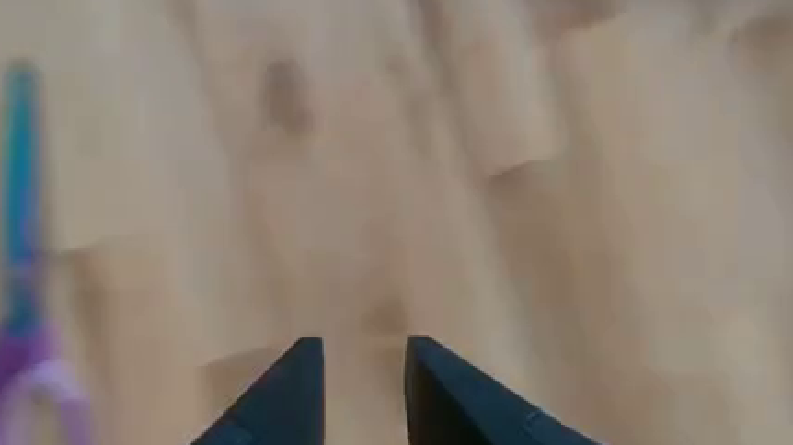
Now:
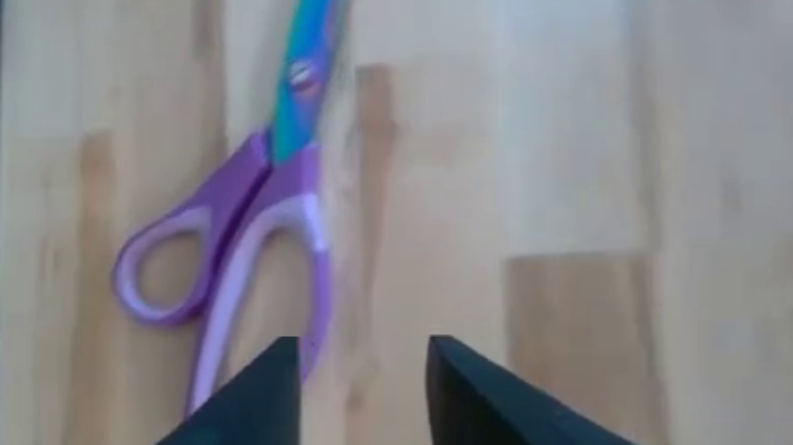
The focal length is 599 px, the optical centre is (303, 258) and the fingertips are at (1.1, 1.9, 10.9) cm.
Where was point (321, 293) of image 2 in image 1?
[81, 430]
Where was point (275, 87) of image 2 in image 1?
[5, 284]
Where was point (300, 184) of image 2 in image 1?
[45, 350]
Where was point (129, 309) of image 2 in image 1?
out of view
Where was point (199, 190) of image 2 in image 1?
out of view
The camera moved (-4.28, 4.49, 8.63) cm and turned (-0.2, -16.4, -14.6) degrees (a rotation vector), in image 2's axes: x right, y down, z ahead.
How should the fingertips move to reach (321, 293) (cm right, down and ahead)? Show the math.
In image 1: (81, 430)
Lens distortion: small
Without the rotation = (81, 430) rotated by (0.2, 16.4, 14.6) degrees = (228, 380)
Parallax in x = 228 - 321 = -93 px
Pixels from centre = 228 - 303 = -75 px
Depth = (focal length × move right - pixels from centre × move ahead) / parallax = (599 × (-4.28) - (-75) × 8.63) / (-93) = (-2563.72 - (-647.25)) / (-93) = -1916.47 / (-93) = 20.6 cm
Right of the camera = (x - centre x) × depth / focal length = (321 - 303) × 20.6 / 599 = 0.6 cm
Down from the camera = (y - centre y) × depth / focal length = (293 - 258) × 20.6 / 599 = 1.2 cm
From the fingertips = (right, down, depth) - fingertips = (0.6, 1.2, 20.6) - (1.1, 1.9, 10.9) = (-0.5, -0.7, 9.7) cm
Between the fingers? no
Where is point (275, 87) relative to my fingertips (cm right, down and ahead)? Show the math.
In image 1: (5, 284)
Lens distortion: small
Without the rotation = (5, 284) rotated by (0.2, 16.4, 14.6) degrees = (198, 231)
Parallax in y = 231 - 87 = 144 px
Pixels from centre = 231 - 258 = -27 px
Depth = (focal length × move down - pixels from centre × move ahead) / parallax = (599 × 4.49 - (-27) × 8.63) / 144 = (2689.51 - (-233.01)) / 144 = 2922.52 / 144 = 20.3 cm
Right of the camera = (x - centre x) × depth / focal length = (275 - 303) × 20.3 / 599 = -0.9 cm
Down from the camera = (y - centre y) × depth / focal length = (87 - 258) × 20.3 / 599 = -5.8 cm
From the fingertips = (right, down, depth) - fingertips = (-0.9, -5.8, 20.3) - (1.1, 1.9, 10.9) = (-2.0, -7.7, 9.4) cm
Between the fingers? no
